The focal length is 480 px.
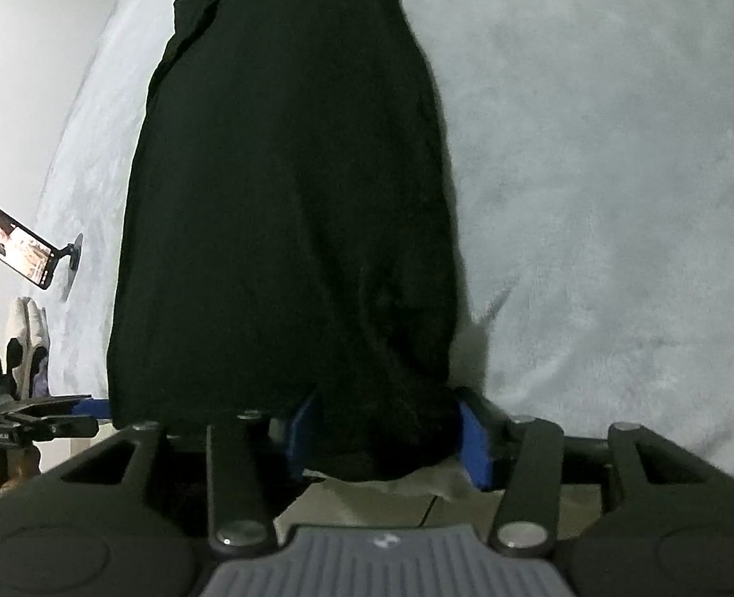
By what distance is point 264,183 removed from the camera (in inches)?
9.42

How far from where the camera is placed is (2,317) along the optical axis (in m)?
1.405

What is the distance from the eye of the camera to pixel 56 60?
1.643 m

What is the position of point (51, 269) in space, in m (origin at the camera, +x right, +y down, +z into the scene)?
(-0.456, -0.037, 0.578)

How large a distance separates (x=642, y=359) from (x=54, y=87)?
2.321 metres

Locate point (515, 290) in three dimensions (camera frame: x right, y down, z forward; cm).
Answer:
(4.5, -0.2, 14.1)

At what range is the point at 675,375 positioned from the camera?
4.03 inches

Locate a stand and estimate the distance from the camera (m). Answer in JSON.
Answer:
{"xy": [74, 253], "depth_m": 0.607}

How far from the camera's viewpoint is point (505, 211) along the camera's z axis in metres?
0.147

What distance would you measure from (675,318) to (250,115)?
0.258 metres

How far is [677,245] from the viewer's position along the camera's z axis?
0.106m

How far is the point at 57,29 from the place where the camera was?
64.54 inches

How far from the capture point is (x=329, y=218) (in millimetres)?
198

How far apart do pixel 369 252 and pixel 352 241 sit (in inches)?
0.45

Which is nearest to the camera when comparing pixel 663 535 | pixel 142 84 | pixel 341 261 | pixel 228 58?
pixel 663 535

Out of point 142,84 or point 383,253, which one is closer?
point 383,253

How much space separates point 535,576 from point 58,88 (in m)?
2.339

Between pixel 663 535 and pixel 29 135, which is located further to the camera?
pixel 29 135
